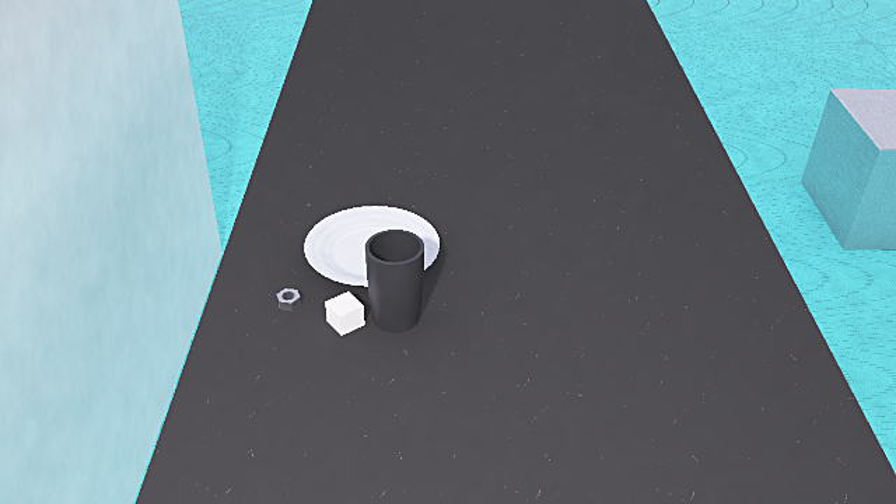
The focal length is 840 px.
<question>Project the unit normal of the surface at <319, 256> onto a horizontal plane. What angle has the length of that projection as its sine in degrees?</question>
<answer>21 deg.</answer>
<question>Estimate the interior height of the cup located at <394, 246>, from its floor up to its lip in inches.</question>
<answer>3.9 in.</answer>
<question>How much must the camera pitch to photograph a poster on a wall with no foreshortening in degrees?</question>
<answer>37 deg.</answer>
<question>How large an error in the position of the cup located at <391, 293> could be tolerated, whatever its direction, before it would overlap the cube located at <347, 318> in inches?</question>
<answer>0.4 in.</answer>
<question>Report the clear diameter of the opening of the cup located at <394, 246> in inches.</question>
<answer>2.3 in.</answer>
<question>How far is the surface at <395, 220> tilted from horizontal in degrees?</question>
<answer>21 deg.</answer>
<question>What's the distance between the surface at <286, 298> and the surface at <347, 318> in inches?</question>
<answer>4.0 in.</answer>
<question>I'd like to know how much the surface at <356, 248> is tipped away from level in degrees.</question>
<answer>0 deg.</answer>
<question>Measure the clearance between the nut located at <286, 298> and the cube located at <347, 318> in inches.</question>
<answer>1.8 in.</answer>
